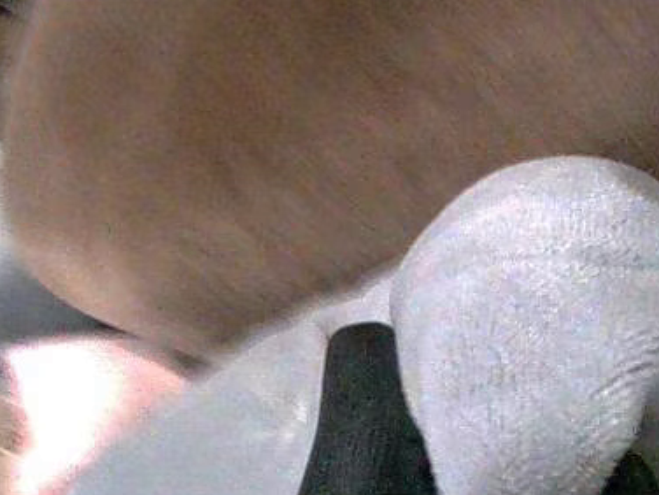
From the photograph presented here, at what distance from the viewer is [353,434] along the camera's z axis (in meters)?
0.06

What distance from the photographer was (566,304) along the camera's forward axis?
0.193 feet

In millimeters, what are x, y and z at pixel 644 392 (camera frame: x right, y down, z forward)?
(25, 11, 53)

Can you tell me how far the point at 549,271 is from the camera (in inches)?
2.42

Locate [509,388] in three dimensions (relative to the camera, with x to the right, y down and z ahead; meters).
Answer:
(0.015, 0.012, 0.057)

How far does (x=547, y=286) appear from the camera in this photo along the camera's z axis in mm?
61

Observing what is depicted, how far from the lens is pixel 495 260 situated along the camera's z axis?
64 mm

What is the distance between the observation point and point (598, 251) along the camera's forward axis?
0.06 meters

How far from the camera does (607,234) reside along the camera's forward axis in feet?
0.20

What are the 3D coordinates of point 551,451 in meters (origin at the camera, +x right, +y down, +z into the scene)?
(0.017, 0.016, 0.053)

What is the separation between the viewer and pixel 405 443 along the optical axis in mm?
61

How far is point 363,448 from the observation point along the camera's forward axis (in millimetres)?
62
